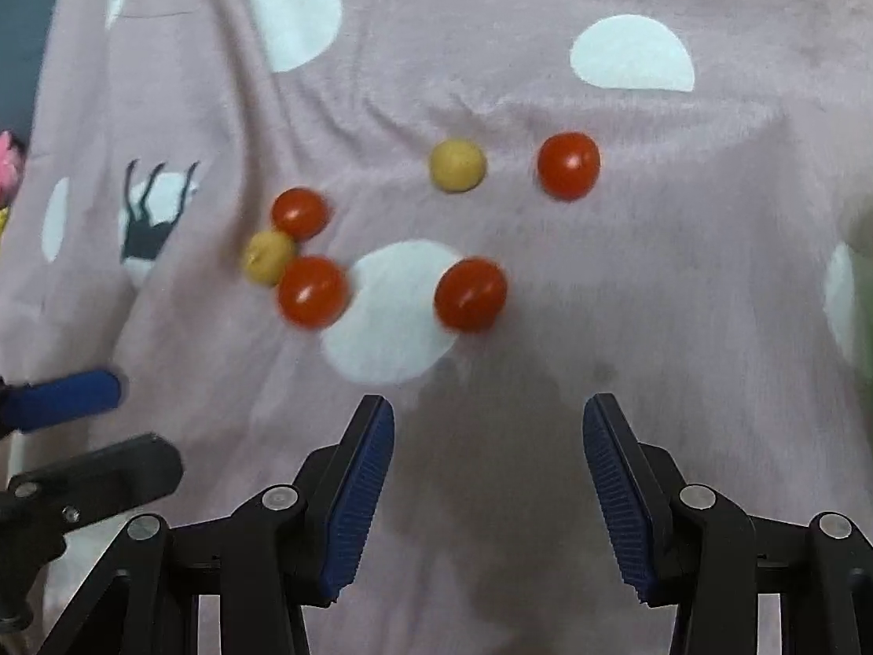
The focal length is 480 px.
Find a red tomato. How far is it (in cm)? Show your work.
Location: (471, 292)
Edge pixels: (471, 258), (471, 332)
Size in the image = 332 - 258 = 74 px
True size: about 2.7 cm
Distance = focal length * true size / size in the image = 480 * 2.7 / 74 = 17.5 cm
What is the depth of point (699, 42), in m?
0.23
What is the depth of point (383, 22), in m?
0.23
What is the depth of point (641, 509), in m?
0.07
